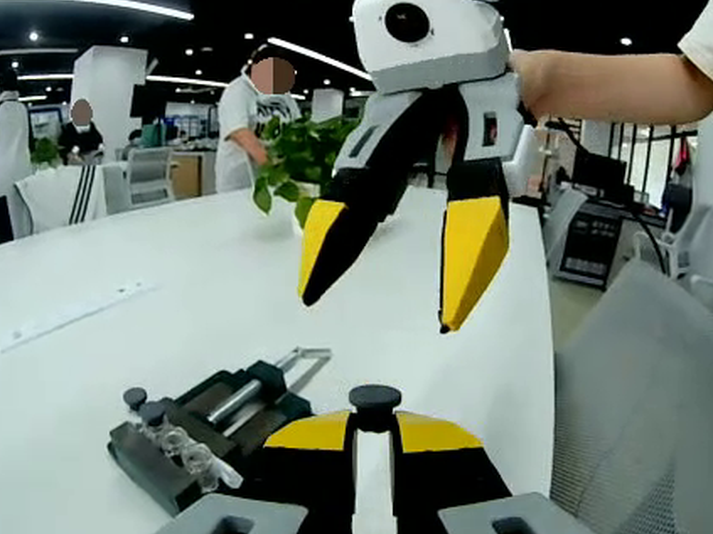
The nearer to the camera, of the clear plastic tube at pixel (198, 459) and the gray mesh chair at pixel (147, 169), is the clear plastic tube.
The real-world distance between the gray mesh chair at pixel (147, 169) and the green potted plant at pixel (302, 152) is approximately 2378 mm.
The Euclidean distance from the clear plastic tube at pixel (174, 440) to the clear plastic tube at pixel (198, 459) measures 23 mm.
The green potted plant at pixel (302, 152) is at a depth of 750 mm.
